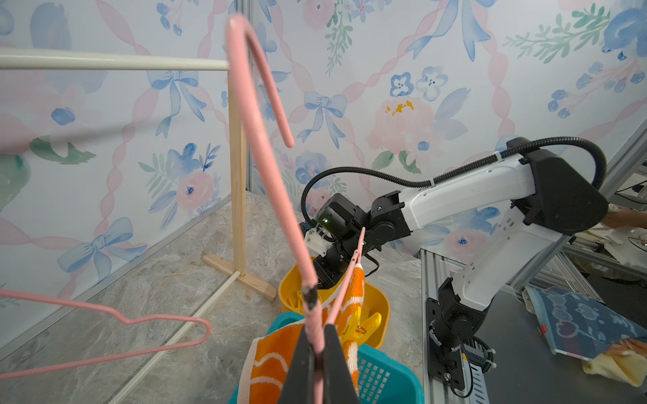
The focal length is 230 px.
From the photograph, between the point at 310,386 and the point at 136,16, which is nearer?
the point at 310,386

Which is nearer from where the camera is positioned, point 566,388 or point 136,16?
point 136,16

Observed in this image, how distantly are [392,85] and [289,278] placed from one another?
1.804ft

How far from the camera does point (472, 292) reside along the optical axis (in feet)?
1.428

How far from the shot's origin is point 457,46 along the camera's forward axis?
53.8cm

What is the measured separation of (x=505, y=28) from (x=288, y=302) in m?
0.757

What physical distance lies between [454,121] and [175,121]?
29.03 inches

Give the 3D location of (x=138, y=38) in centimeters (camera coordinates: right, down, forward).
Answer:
(-36.5, -31.7, 45.7)

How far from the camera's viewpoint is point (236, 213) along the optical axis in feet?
1.584

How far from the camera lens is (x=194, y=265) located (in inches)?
23.22

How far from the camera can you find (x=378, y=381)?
391 millimetres

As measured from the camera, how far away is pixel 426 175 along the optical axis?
2.281 ft

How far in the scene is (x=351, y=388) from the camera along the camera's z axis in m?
0.063

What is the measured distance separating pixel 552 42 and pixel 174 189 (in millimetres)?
970

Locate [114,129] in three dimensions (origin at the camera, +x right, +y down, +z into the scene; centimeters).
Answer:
(-42.1, -14.8, 46.5)

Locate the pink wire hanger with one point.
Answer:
(271, 164)

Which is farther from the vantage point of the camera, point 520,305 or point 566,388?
point 520,305

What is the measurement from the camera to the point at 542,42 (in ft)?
1.609
